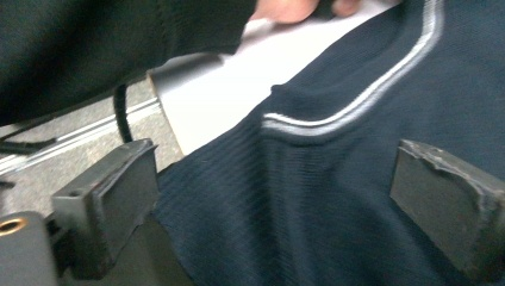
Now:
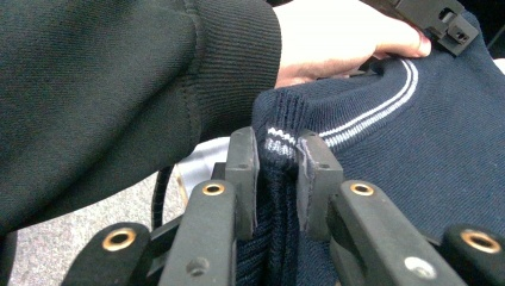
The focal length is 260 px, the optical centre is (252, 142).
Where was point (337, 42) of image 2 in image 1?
out of view
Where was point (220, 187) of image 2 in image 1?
on the gripper
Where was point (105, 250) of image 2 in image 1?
on the gripper
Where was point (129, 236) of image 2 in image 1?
on the gripper
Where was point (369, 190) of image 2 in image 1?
on the gripper
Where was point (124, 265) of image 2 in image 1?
on the gripper
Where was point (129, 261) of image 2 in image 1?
on the gripper
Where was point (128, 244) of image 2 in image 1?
on the gripper
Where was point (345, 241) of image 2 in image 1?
on the gripper
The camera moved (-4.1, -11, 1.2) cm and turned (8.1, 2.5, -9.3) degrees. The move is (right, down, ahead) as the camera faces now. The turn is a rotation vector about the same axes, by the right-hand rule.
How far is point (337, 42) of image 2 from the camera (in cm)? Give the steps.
Same point in image 1: out of view, so can't triangulate
Estimated depth ≈ 16.4 cm
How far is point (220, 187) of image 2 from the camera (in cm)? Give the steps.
Same point in image 1: it moves with the camera, so can't triangulate
Estimated depth ≈ 7.2 cm
